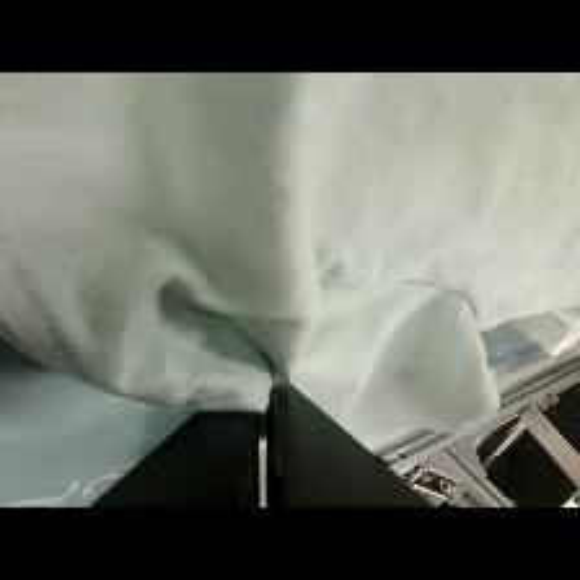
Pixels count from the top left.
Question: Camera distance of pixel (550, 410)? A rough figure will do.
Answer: 55 cm

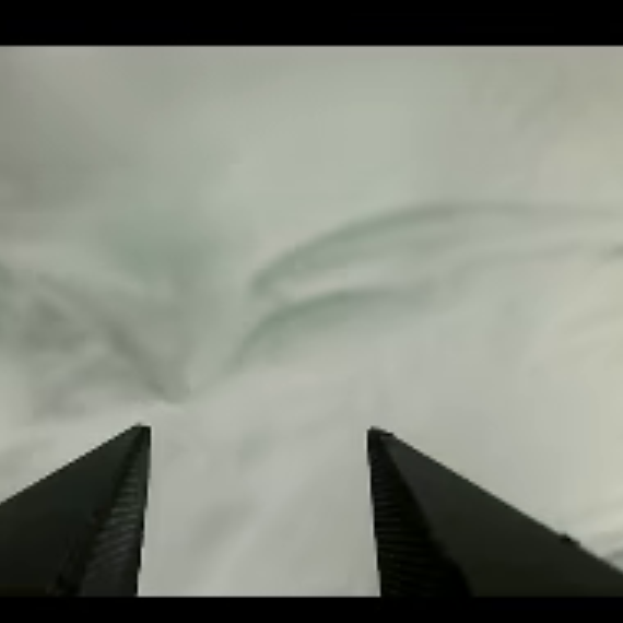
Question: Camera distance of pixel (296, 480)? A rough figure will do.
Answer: 27 cm

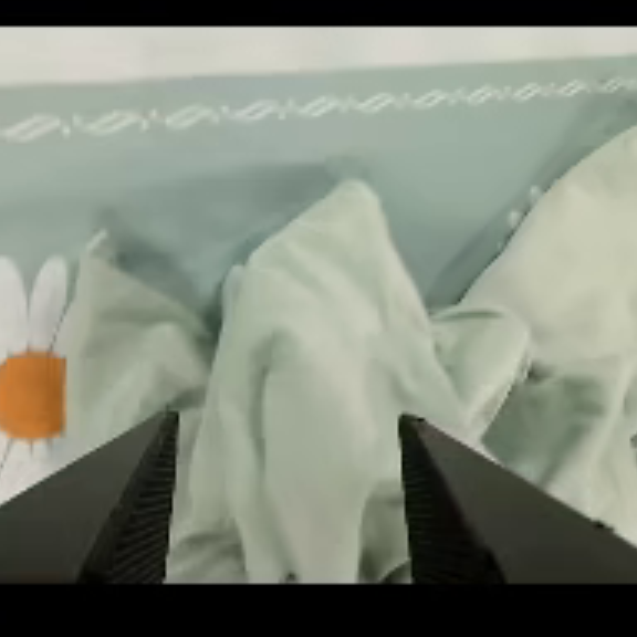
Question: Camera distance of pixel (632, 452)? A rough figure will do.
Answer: 49 cm

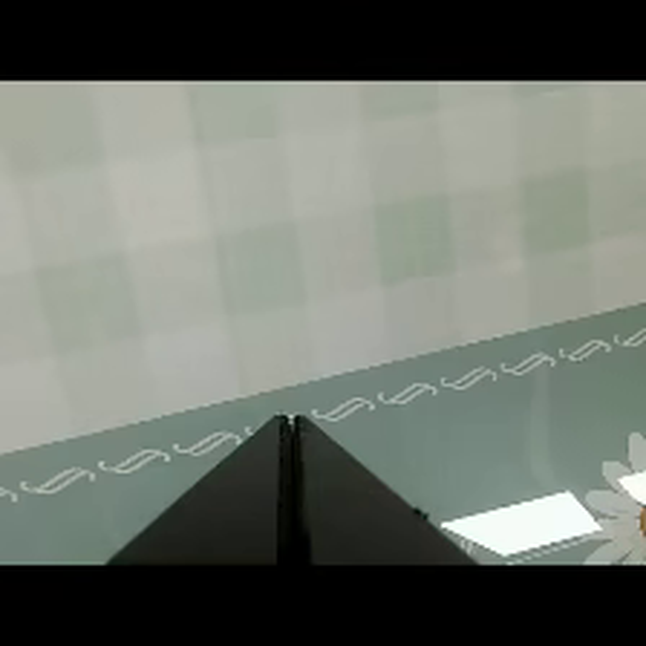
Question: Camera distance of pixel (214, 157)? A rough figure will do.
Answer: 31 cm

